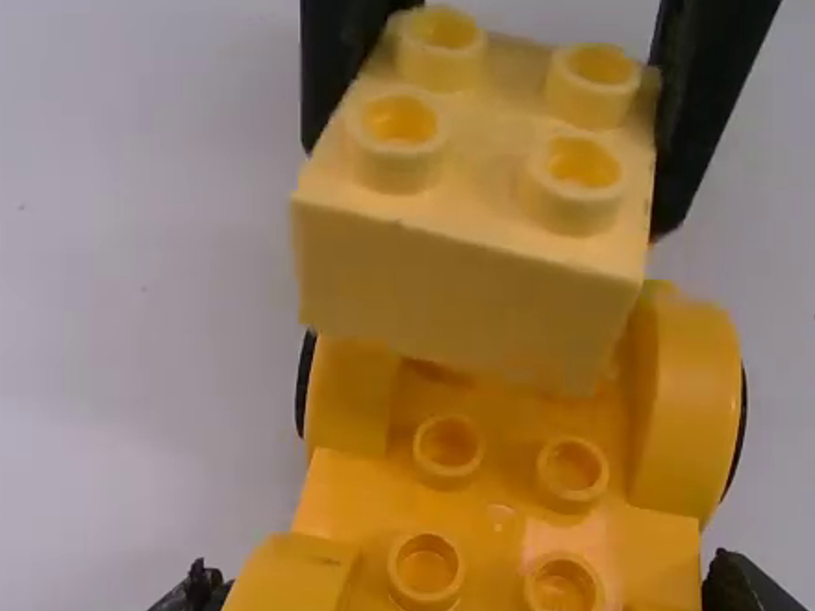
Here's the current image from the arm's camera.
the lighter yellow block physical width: 32 millimeters
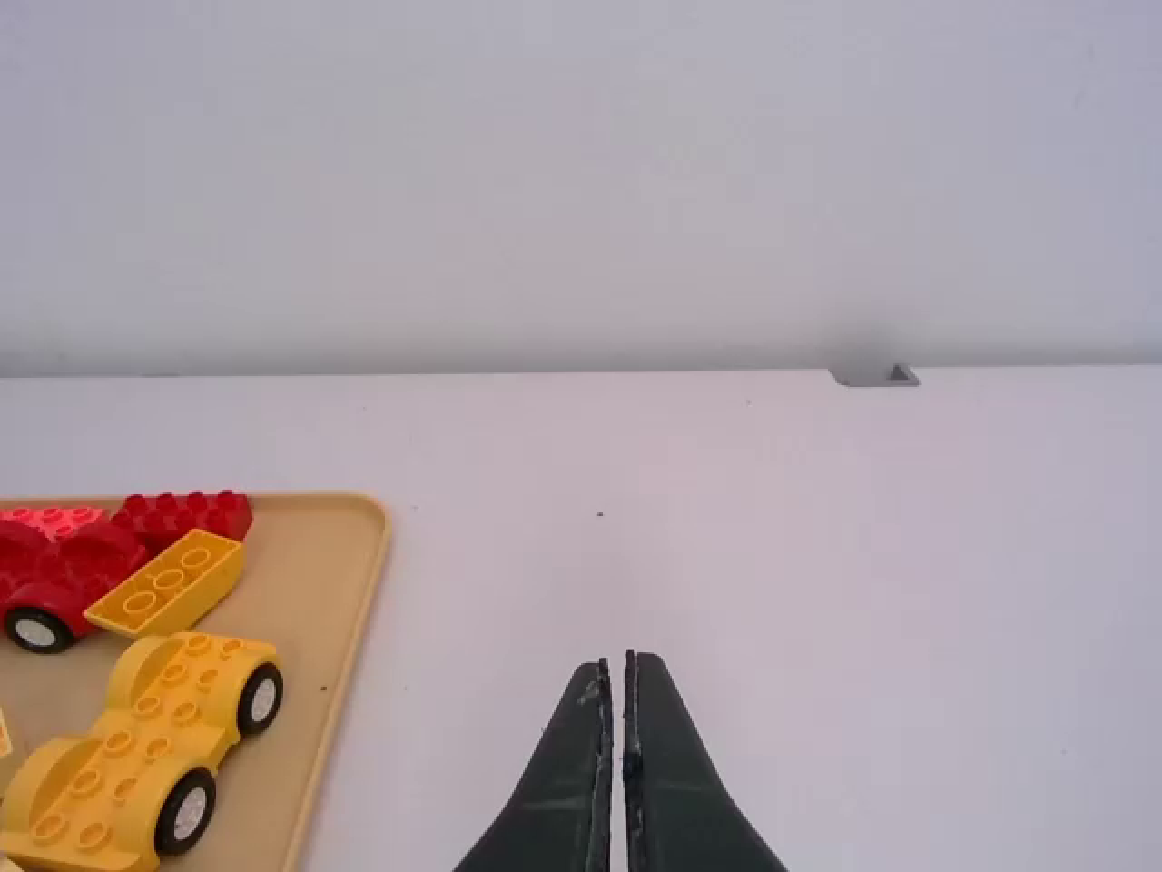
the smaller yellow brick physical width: 36 millimeters
